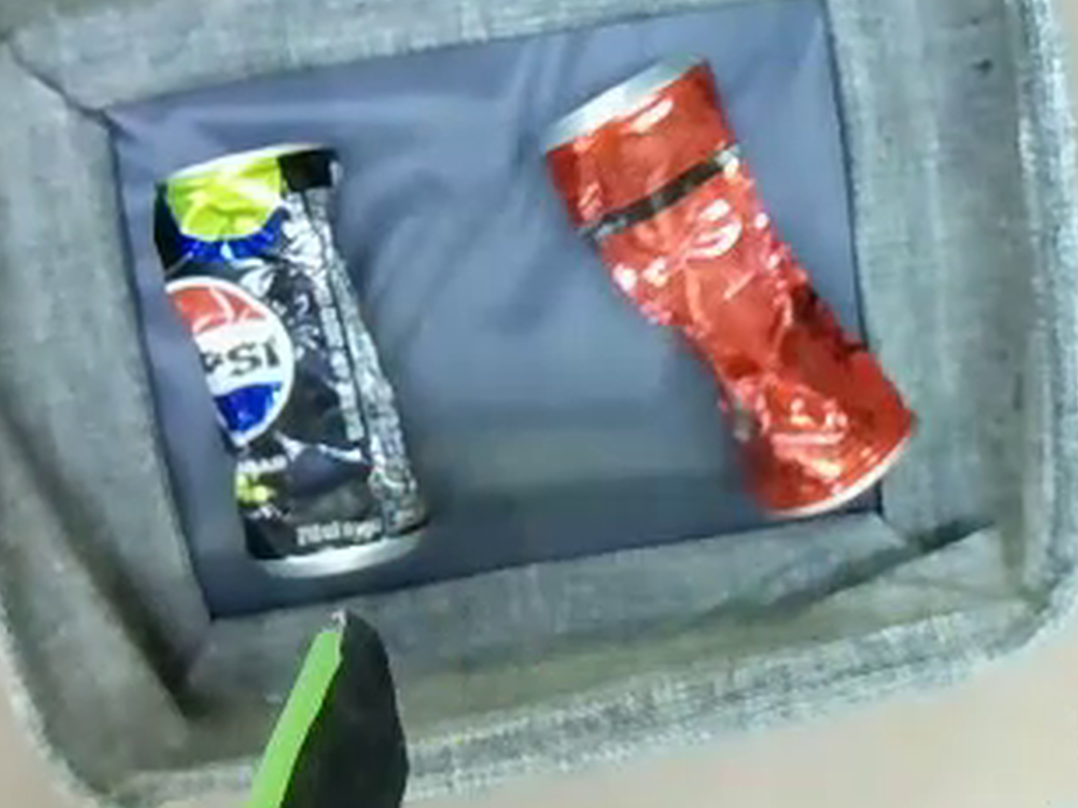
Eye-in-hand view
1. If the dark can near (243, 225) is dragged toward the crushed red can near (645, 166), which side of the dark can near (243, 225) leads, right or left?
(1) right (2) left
(1) right
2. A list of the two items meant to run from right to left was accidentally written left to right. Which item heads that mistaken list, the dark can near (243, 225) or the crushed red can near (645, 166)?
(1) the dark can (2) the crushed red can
(1) the dark can
